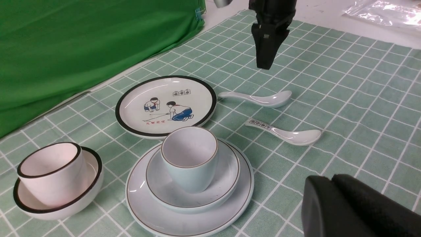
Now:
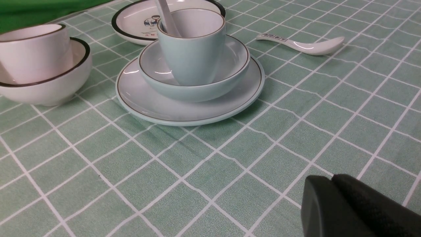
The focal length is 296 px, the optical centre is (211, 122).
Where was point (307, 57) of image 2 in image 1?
[290, 146]
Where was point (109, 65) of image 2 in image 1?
[116, 161]
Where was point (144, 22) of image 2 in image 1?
[144, 107]
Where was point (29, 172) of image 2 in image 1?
out of view
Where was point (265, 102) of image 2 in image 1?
[255, 201]
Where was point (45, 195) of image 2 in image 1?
out of view
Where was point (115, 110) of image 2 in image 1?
[126, 216]
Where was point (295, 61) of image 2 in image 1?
[280, 151]
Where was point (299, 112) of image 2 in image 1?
[284, 214]
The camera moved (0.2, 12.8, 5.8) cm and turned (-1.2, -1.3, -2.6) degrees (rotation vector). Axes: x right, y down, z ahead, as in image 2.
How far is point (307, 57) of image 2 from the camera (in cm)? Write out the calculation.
Match in image 1: (290, 146)
Lens distortion: small
With the camera's turn undone = (290, 146) rotated by (1.2, 1.3, 2.6) degrees = (296, 144)
Shift in y = 144 − 57 = 87 px
Pixels from centre = 144 − 122 = 22 px
Depth = (focal length × move down − pixels from centre × move ahead) / shift = (296 × 12.8 − 22 × 5.8) / 87 = (3788.8 − 127.6) / 87 = 3661.2 / 87 = 42.1 cm
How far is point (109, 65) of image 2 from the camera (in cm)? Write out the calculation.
Match in image 1: (116, 161)
Lens distortion: small
With the camera's turn undone = (116, 161) rotated by (1.2, 1.3, 2.6) degrees = (122, 150)
Shift in y = 150 − 65 = 85 px
Pixels from centre = 150 − 122 = 28 px
Depth = (focal length × move down − pixels from centre × move ahead) / shift = (296 × 12.8 − 28 × 5.8) / 85 = (3788.8 − 162.4) / 85 = 3626.4 / 85 = 42.7 cm
